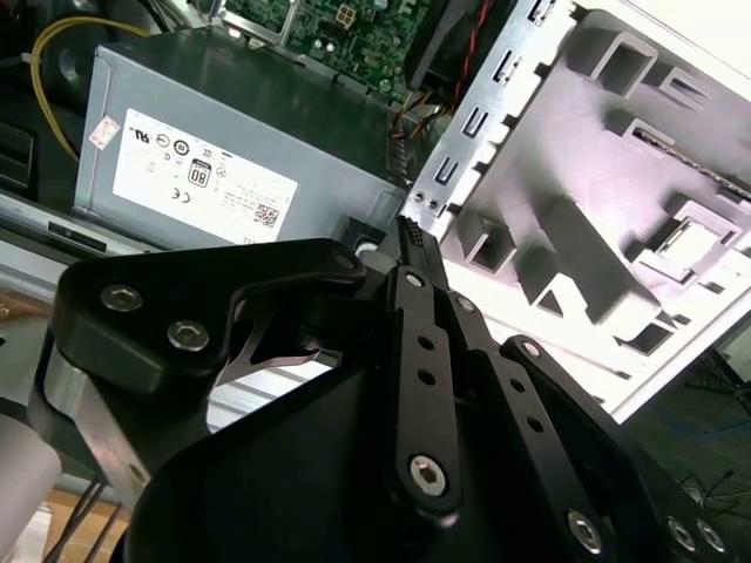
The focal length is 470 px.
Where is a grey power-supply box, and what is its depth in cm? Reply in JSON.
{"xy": [217, 143], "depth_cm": 20.2}
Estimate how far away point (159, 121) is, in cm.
19.7
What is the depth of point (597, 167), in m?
0.355
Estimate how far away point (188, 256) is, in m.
0.095
